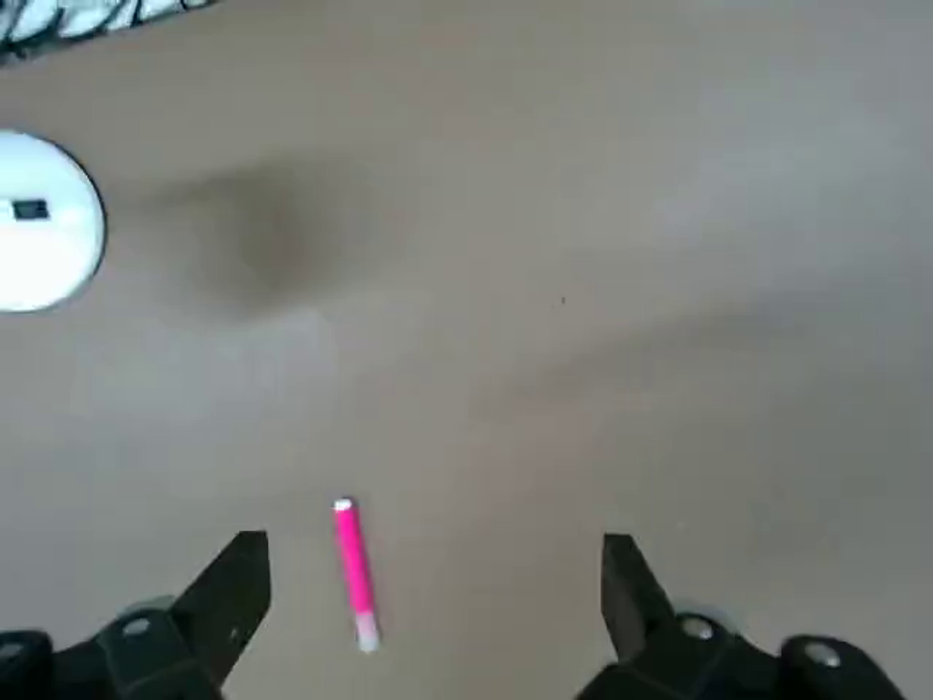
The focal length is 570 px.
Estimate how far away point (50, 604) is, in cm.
48.8
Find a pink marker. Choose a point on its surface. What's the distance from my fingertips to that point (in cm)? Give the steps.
Where the fingertips would meet: at (439, 541), depth ~ 15.6 cm
Pink marker: at (352, 572), depth ~ 47.6 cm
Ahead = object depth - fingertip depth = 47.6 - 15.6 = 32.0 cm
Right of the fingertips ~ -9.1 cm
Down from the fingertips ~ 13.0 cm
Distance = sqrt(ahead**2 + right**2 + down**2) = sqrt(32.0**2 + (-9.1)**2 + 13.0**2) = 35.7 cm
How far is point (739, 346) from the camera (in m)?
0.466
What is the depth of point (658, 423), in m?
0.472
